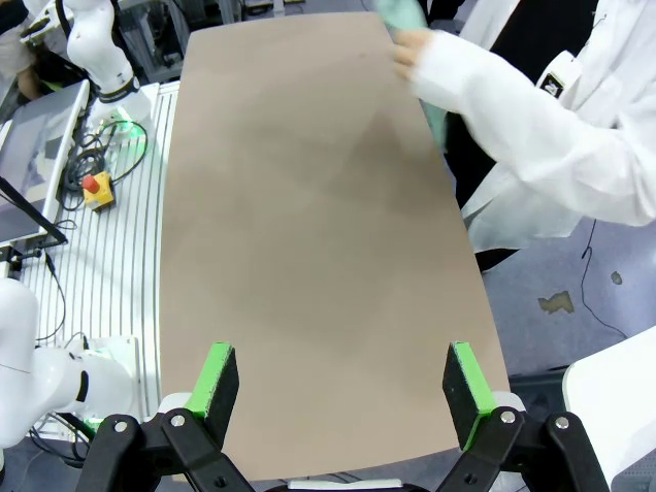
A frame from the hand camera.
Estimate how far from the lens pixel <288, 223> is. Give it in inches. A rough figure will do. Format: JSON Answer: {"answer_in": 28}
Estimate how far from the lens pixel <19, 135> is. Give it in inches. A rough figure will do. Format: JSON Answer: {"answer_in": 37}
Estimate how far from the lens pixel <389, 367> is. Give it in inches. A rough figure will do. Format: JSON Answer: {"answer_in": 23}
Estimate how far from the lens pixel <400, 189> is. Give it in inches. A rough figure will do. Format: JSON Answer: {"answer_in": 29}
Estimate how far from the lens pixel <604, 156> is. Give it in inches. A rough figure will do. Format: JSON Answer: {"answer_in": 15}
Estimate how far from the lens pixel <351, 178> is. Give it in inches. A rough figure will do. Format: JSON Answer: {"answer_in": 30}
